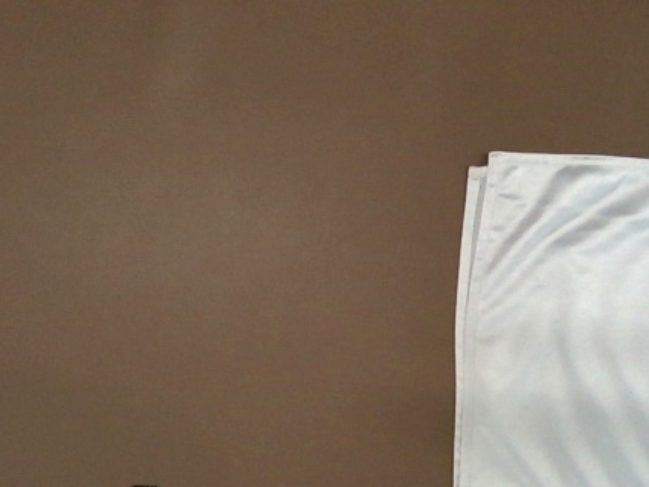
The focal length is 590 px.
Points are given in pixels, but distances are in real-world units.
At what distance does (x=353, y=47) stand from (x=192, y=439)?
420 mm

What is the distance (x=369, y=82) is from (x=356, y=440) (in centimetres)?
35.5

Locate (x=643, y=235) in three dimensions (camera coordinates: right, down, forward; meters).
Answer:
(0.312, -0.009, 0.551)

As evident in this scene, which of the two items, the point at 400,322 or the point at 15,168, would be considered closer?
the point at 400,322

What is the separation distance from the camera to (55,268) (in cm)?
60.9

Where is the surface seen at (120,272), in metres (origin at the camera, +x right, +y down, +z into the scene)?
(-0.203, 0.031, 0.602)

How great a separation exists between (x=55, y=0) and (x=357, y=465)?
552mm

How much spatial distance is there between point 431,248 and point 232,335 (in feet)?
0.71

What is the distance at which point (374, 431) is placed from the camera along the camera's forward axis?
1.861 ft

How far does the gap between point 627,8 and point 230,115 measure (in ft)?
1.32

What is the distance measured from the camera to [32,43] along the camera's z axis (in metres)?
0.62

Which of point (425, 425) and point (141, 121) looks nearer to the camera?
point (425, 425)

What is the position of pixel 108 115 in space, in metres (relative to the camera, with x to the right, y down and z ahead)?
(-0.213, -0.125, 0.613)

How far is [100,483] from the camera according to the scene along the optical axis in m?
0.59

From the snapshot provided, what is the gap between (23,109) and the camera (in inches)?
24.47

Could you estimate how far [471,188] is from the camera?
22.51 inches

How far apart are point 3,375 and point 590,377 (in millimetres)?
589

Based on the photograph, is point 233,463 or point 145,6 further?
point 145,6

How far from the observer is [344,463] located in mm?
568

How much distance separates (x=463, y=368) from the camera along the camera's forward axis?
56.2 cm

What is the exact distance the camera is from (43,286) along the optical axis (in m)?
0.61
